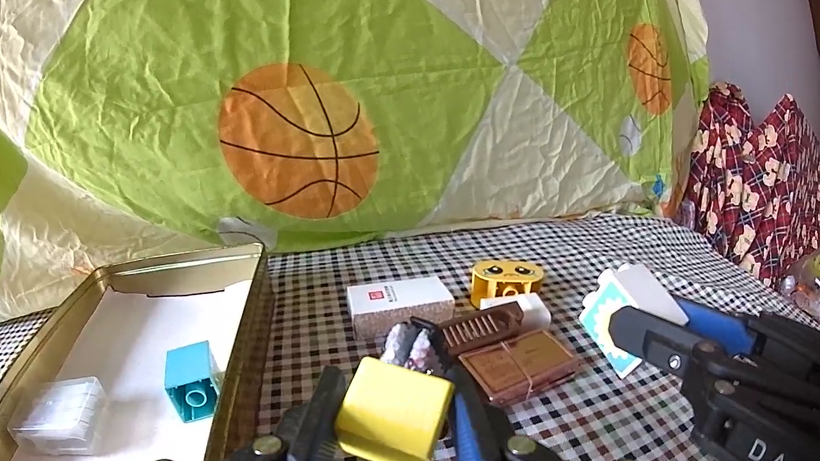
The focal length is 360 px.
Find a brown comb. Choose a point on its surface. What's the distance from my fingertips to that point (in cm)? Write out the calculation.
Where the fingertips would meet: at (392, 379), depth ≈ 13.1 cm
Brown comb: at (474, 330), depth ≈ 23.9 cm
Forward = object depth - fingertip depth = 23.9 - 13.1 = 10.8 cm
Right of the fingertips ≈ 5.5 cm
Down from the fingertips ≈ -0.4 cm
Distance = √(forward² + right² + down²) = √(10.8² + 5.5² + (-0.4)²) = 12.1 cm
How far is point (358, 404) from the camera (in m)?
0.10
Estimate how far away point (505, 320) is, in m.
0.25
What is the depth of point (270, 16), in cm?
25.0
